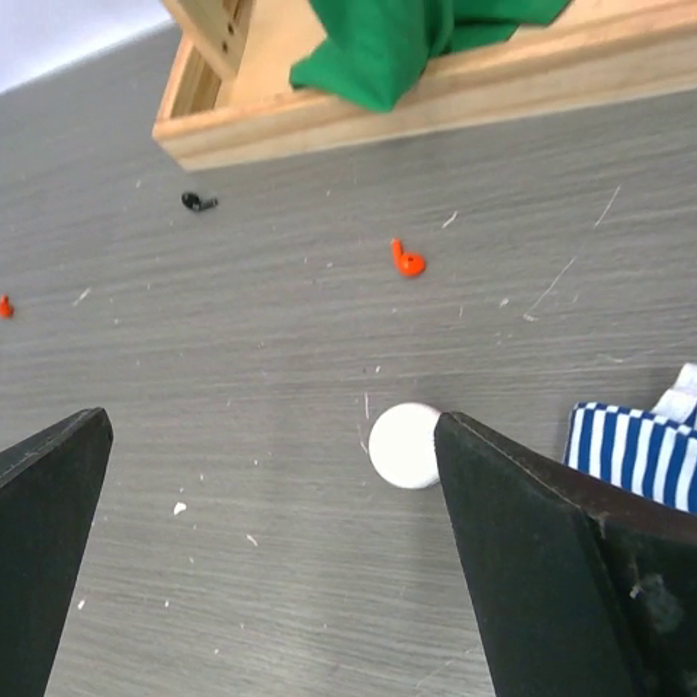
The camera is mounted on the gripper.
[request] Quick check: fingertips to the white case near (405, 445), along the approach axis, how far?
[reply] 3.5 inches
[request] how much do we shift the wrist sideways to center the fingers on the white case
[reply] 3.0 inches right
